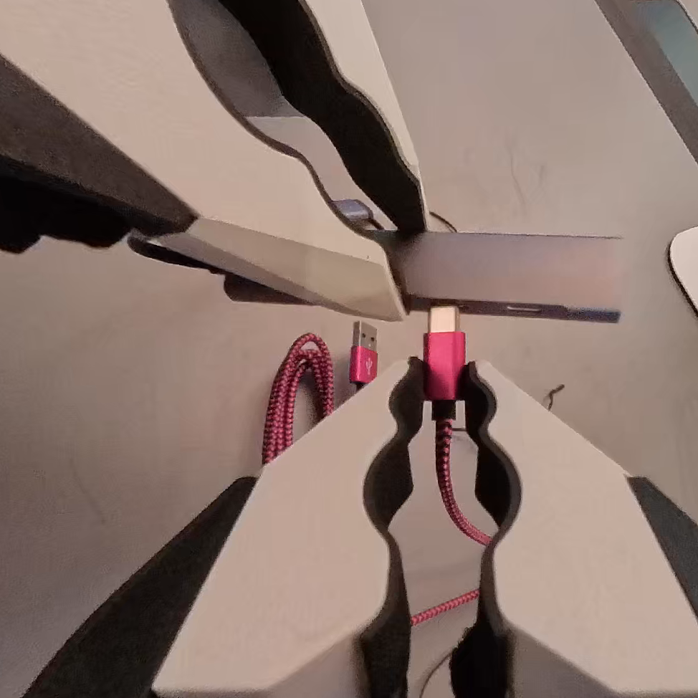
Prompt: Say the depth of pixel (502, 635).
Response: 0.065 m

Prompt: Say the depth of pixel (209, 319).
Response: 0.276 m

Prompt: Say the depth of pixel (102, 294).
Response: 0.268 m

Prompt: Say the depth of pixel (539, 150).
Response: 0.392 m

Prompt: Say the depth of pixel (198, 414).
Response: 0.255 m

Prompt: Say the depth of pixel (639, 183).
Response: 0.412 m

